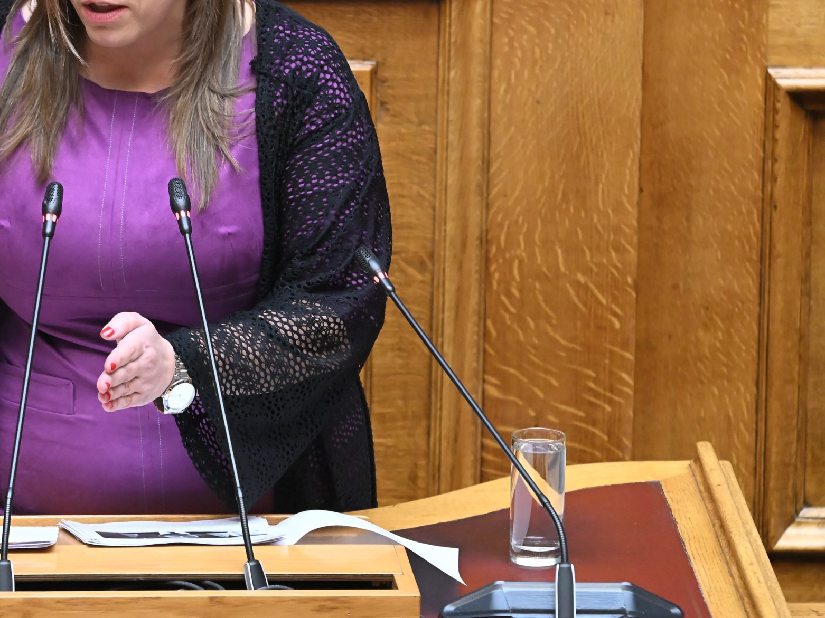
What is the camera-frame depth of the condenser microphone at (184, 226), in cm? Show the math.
Opposite edges: (176, 178), (256, 589)
Actual size across the line of sight ≈ 40.6 cm
Size in the image = sqrt((256 - 176)^2 + (589 - 178)^2) = 419 px
Focal length ≈ 14250 px
Distance = focal length * actual size / size in the image = 14250 * 40.6 / 419 = 1380.8 cm
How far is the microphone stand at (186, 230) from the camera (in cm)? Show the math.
Opposite edges: (176, 177), (259, 590)
Actual size across the line of sight ≈ 40.9 cm
Size in the image = sqrt((259 - 176)^2 + (590 - 177)^2) = 421 px
Distance = focal length * actual size / size in the image = 14250 * 40.9 / 421 = 1384.4 cm
